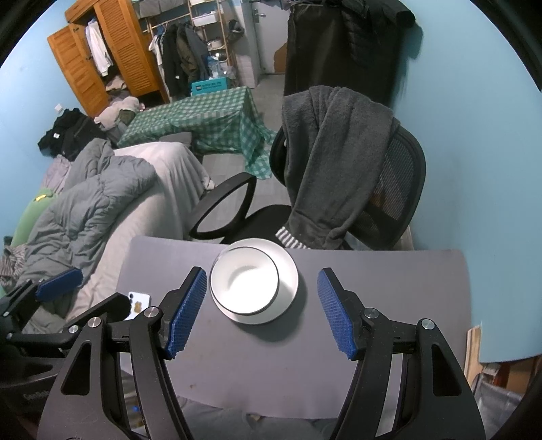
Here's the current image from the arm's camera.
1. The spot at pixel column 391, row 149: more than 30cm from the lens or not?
Yes.
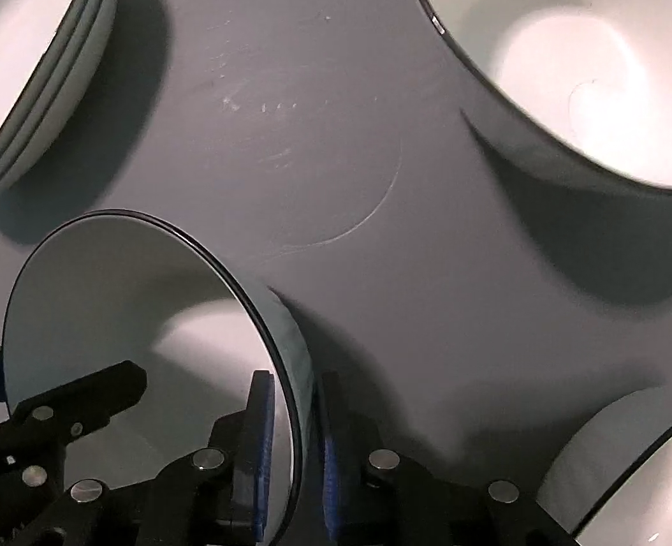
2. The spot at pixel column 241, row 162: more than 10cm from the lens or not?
Yes.
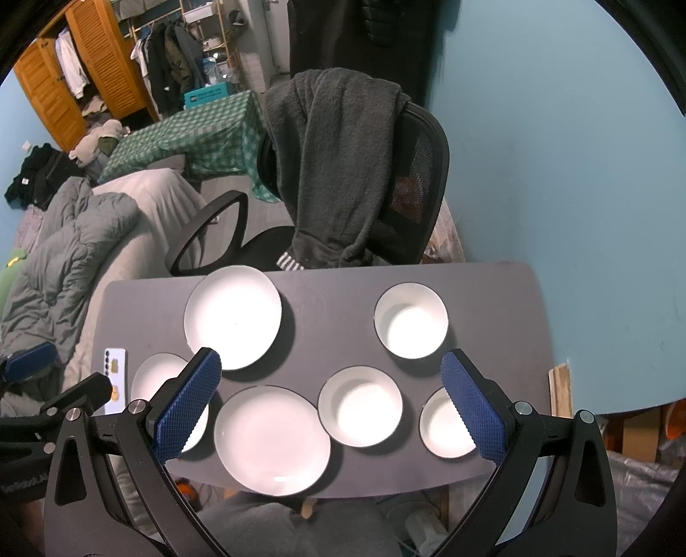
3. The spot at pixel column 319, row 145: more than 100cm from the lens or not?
No.
